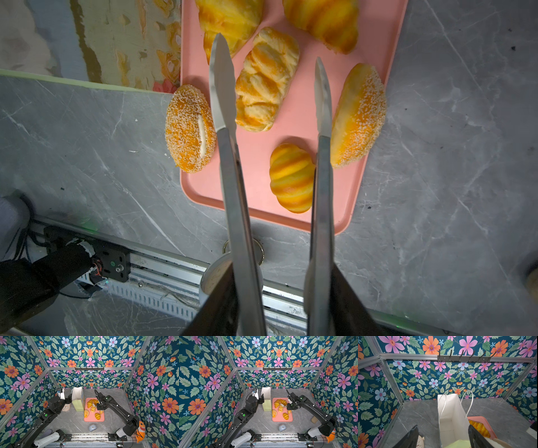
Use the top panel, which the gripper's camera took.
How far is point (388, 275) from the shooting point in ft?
0.940

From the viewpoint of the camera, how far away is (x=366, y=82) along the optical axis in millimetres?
188

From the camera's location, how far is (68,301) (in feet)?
1.411

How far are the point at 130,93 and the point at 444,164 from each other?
46.5 centimetres

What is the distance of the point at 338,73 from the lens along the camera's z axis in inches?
9.38

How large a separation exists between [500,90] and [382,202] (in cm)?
17.7

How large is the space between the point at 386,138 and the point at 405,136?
23mm

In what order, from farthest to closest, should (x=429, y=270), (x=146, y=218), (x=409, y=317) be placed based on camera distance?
(x=146, y=218)
(x=409, y=317)
(x=429, y=270)

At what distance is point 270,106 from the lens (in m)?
0.227

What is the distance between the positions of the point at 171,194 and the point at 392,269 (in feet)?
1.228

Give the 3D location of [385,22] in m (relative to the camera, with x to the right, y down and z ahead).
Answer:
(0.120, -0.152, 0.218)

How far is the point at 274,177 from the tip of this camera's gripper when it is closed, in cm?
15.4

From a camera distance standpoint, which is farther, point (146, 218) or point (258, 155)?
point (146, 218)

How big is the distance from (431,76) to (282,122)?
7.28 inches

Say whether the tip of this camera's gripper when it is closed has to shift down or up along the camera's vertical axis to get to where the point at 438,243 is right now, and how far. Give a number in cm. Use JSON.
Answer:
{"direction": "down", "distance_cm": 5.7}

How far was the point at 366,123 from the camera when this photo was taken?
18.6cm

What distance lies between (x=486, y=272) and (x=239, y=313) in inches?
14.38

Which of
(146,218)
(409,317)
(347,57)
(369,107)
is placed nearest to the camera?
(369,107)

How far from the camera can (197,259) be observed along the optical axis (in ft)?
1.141

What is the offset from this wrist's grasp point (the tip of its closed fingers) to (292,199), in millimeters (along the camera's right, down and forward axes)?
(15, -6, 144)

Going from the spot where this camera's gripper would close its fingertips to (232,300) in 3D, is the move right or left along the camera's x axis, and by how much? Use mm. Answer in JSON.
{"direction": "left", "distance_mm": 17}

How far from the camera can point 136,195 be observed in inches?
13.48

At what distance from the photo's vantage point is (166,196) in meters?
0.331

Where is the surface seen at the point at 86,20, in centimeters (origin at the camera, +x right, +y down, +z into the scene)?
(-16.1, -10.9, 15.6)

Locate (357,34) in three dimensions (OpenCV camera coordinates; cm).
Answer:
(8.3, -13.2, 20.8)

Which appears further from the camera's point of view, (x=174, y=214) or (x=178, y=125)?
(x=174, y=214)

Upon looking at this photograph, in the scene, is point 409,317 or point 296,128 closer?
point 296,128
